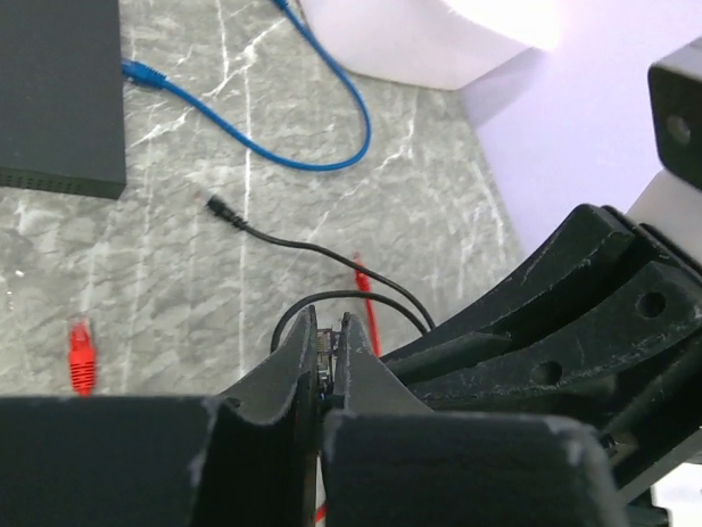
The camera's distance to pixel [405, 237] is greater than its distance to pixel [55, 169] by 8.9 inches.
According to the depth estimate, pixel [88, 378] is 9.9 inches from the camera.
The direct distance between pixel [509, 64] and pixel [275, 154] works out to 17.0 inches.
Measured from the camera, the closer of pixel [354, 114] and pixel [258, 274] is pixel [258, 274].
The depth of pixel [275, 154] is 16.0 inches.
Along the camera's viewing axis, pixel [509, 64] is 25.6 inches out.
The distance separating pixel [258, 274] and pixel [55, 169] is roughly 6.0 inches.
